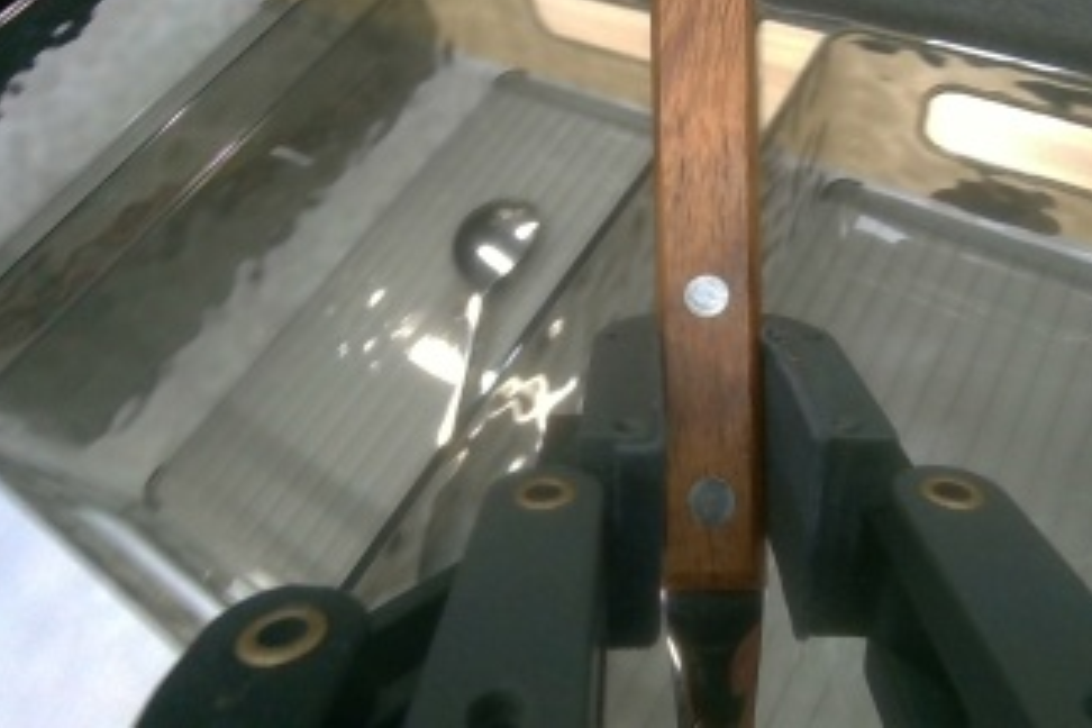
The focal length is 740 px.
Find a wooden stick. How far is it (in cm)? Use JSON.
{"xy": [706, 28], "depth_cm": 9.2}
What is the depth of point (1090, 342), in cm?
25.5
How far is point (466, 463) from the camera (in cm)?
20.1
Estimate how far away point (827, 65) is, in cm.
25.5
